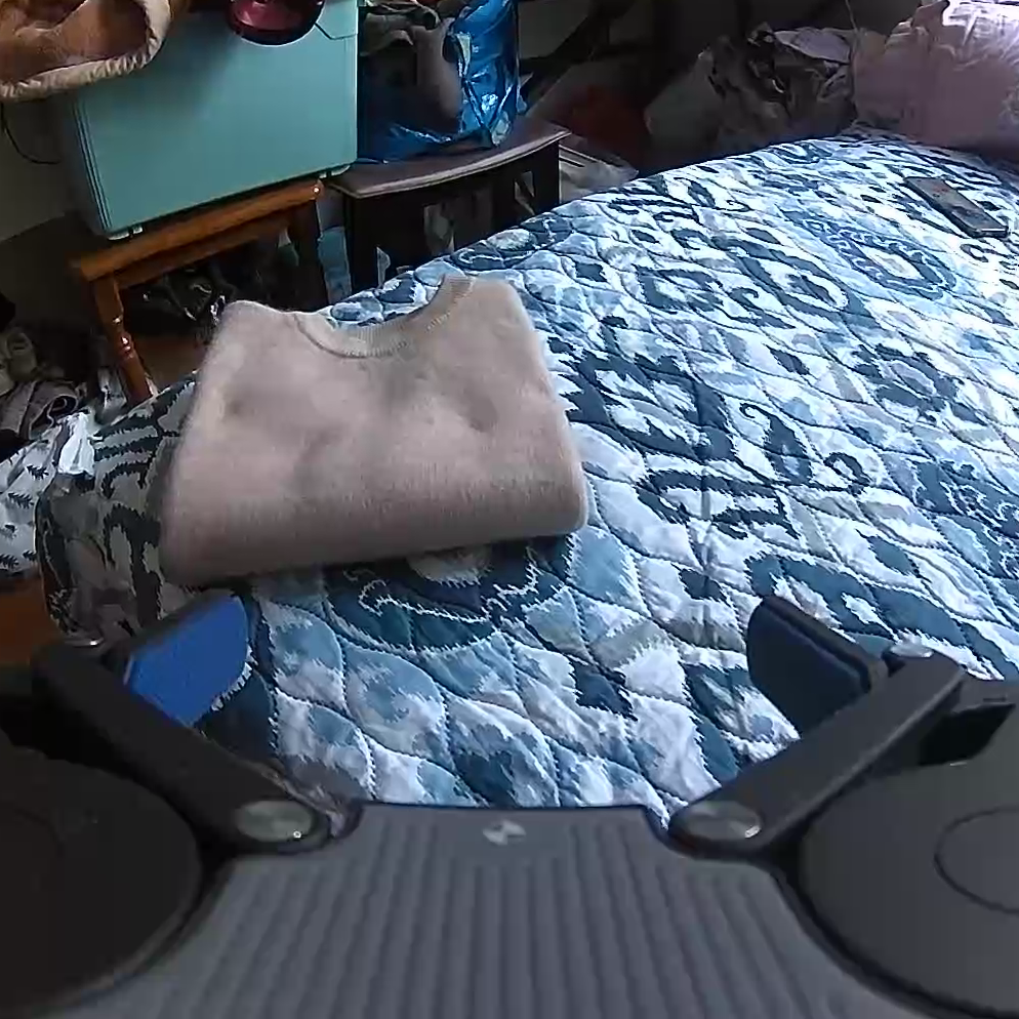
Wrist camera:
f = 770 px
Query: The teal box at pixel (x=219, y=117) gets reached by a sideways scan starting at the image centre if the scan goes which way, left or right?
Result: left
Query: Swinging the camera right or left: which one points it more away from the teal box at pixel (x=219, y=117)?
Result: right
